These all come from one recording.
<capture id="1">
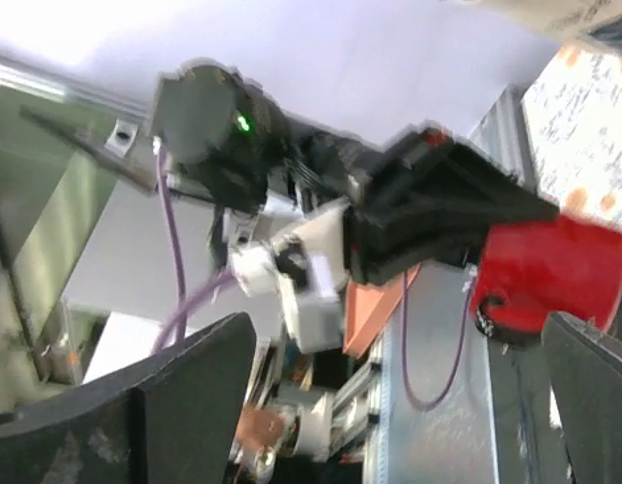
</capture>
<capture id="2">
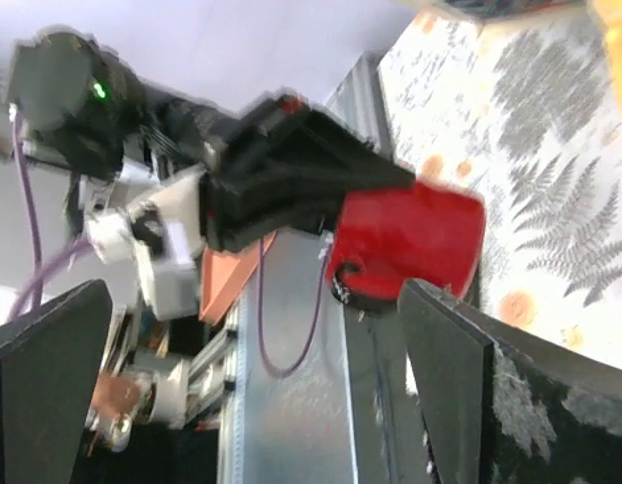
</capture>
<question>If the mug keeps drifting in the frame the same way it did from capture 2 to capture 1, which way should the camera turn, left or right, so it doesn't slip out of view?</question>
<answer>right</answer>
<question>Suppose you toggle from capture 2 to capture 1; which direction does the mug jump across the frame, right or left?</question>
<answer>right</answer>
